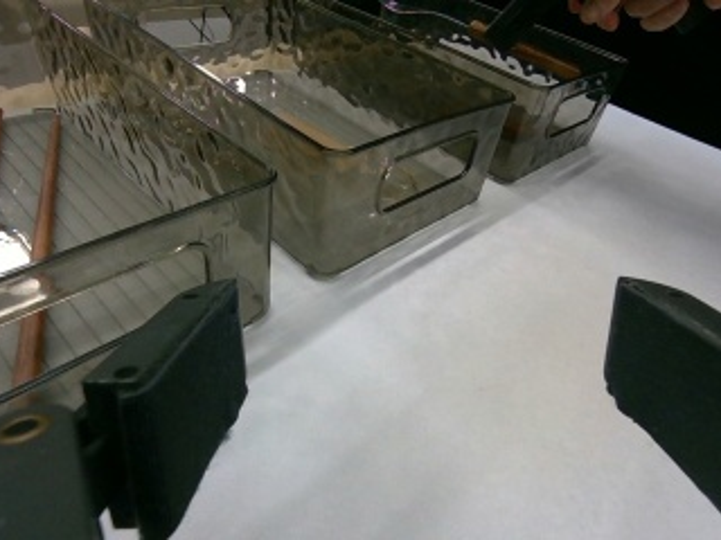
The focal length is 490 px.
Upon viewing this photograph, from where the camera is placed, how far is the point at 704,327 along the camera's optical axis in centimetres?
7.3

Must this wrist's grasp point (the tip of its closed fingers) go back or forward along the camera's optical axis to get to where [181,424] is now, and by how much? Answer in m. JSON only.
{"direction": "back", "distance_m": 0.039}

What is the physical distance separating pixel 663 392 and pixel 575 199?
0.314 m

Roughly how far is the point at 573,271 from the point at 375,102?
200 mm

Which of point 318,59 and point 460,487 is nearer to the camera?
point 460,487

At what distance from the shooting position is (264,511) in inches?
6.71

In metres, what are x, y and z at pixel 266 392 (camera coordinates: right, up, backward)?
(-0.039, -0.051, -0.207)

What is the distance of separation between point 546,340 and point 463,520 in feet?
0.357

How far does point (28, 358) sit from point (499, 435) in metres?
0.189

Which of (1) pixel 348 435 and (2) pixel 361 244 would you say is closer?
(1) pixel 348 435

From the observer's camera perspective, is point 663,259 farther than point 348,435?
Yes

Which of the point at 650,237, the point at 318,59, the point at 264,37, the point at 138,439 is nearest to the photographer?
the point at 138,439

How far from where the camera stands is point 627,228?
0.343 metres

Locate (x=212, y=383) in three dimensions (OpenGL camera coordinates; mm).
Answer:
(-25, -19, -85)

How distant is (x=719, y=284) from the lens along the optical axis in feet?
1.003

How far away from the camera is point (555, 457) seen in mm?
199

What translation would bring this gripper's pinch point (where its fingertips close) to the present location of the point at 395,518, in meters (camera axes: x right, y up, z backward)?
(-0.003, -0.081, -0.061)

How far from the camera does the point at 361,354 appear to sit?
0.228m

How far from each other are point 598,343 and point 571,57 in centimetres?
29.9

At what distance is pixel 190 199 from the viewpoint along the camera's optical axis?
25.8 centimetres

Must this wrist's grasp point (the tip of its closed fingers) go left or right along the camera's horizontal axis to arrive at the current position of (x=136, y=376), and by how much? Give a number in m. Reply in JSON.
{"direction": "left", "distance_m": 0.046}

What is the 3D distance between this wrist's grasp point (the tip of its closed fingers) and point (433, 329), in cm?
13.6

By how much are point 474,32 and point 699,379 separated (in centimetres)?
50.0

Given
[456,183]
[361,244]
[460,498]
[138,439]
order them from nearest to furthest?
1. [138,439]
2. [460,498]
3. [361,244]
4. [456,183]

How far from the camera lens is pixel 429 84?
0.338 m

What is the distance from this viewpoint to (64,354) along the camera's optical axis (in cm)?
20.4

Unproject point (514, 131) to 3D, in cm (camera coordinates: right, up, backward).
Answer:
(11.0, 9.9, -34.2)
